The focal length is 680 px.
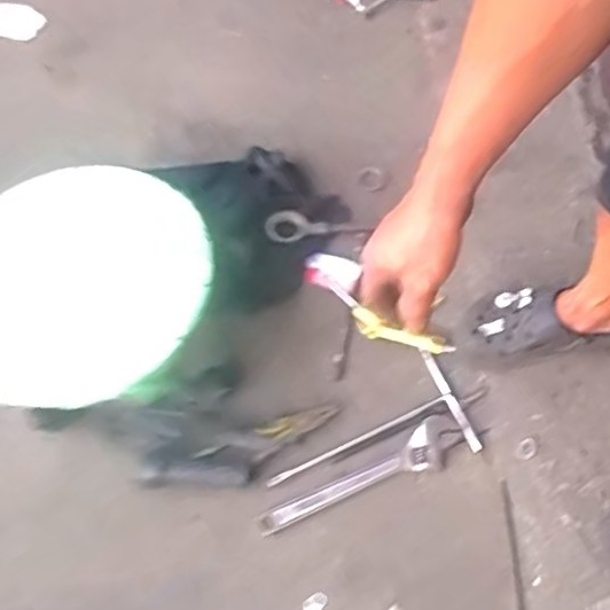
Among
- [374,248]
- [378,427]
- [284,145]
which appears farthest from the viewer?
[284,145]

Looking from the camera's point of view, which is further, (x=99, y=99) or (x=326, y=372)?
(x=99, y=99)

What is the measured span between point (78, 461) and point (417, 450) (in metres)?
0.439

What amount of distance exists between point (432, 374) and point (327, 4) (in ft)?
2.351

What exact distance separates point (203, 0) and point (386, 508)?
93.6 centimetres

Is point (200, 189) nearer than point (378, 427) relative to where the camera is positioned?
No

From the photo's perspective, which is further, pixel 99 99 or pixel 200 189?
pixel 99 99

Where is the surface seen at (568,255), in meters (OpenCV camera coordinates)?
(0.387, -0.074, 0.958)

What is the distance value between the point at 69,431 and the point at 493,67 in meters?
0.763

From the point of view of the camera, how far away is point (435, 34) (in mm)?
1179

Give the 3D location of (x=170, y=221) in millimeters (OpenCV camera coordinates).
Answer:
(-158, -100, 885)

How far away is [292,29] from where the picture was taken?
1.232 metres

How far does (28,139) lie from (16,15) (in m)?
0.254

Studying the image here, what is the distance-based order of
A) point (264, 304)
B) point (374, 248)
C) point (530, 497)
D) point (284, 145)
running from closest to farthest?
point (374, 248) < point (530, 497) < point (264, 304) < point (284, 145)

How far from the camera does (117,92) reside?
121.9 cm

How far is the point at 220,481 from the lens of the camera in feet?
2.906

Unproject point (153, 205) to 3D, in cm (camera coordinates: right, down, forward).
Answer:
(-18.1, -12.2, 90.2)

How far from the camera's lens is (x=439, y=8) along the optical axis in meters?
1.187

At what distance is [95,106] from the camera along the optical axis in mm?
1216

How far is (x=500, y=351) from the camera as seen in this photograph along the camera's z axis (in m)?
0.850

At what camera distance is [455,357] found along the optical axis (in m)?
0.916

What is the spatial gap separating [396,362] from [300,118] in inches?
18.26

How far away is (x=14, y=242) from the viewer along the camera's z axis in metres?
0.886
